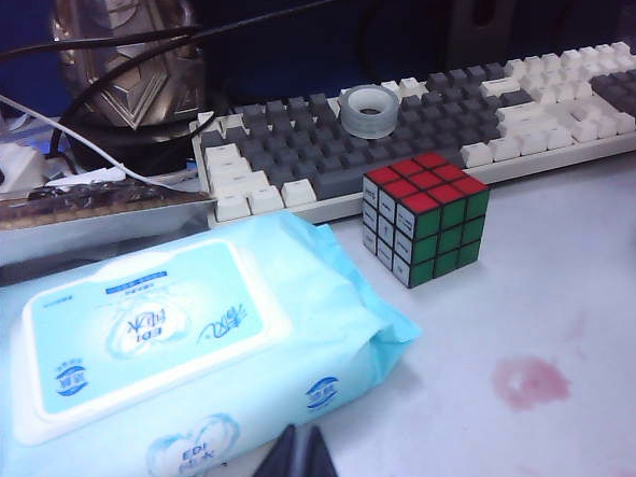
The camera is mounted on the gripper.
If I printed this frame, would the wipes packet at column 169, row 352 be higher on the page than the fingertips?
yes
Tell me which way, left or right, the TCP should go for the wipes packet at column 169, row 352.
left
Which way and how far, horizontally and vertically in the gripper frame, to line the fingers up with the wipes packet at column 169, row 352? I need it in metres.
0.066 left; 0.061 down
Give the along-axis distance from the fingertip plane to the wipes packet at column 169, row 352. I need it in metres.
0.087
